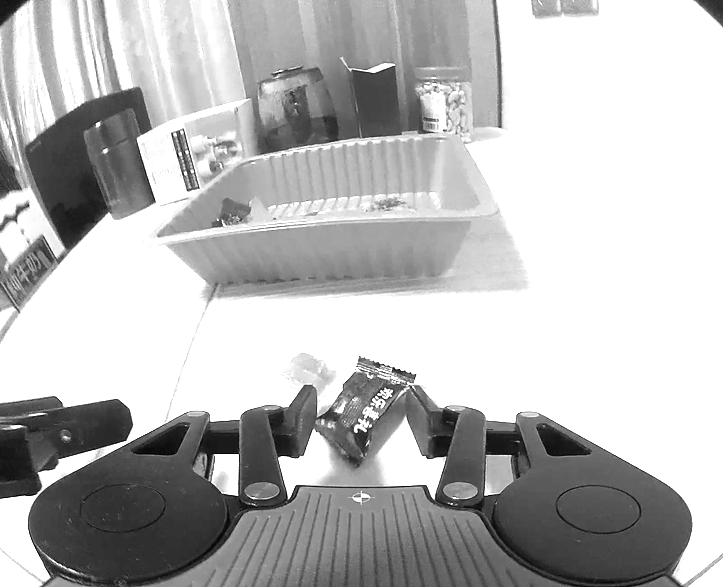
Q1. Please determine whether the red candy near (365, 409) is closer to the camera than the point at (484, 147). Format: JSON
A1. {"answer": true}

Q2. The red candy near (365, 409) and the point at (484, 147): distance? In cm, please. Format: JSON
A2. {"answer_cm": 51.2}

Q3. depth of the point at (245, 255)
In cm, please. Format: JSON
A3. {"answer_cm": 24.5}

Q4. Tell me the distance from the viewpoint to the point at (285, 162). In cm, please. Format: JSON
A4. {"answer_cm": 37.6}

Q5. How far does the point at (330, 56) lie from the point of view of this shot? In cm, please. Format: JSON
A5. {"answer_cm": 50.1}

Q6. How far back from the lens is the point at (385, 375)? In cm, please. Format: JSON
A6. {"answer_cm": 15.7}

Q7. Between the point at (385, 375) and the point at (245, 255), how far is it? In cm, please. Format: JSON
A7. {"answer_cm": 15.3}

